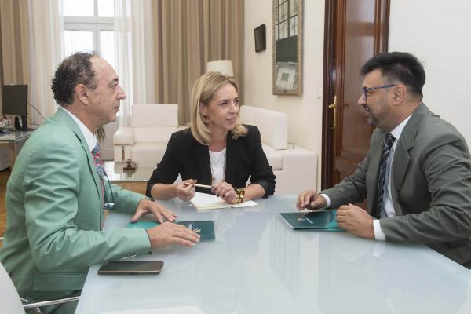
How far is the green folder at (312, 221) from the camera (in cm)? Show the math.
Edges: (283, 220), (336, 217)
Physical size ≈ 18.6 cm
Size in the image = √((336 − 283)² + (220 − 217)²) = 53 px
Focal length ≈ 450 px
Depth = focal length × physical size ÷ size in the image = 450 × 18.6 ÷ 53 = 157.9 cm
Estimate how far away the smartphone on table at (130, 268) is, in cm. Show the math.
Edges: (100, 267), (163, 267)
Physical size ≈ 16.3 cm
Size in the image = 163 − 100 = 63 px
Depth = focal length × physical size ÷ size in the image = 450 × 16.3 ÷ 63 = 116.4 cm
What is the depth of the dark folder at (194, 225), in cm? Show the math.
Edges: (127, 227), (214, 227)
Physical size ≈ 29.9 cm
Size in the image = 214 − 127 = 87 px
Depth = focal length × physical size ÷ size in the image = 450 × 29.9 ÷ 87 = 154.7 cm
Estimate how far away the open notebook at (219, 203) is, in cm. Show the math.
Edges: (194, 195), (256, 205)
Physical size ≈ 26.5 cm
Size in the image = √((256 − 194)² + (205 − 195)²) = 63 px
Depth = focal length × physical size ÷ size in the image = 450 × 26.5 ÷ 63 = 189.3 cm
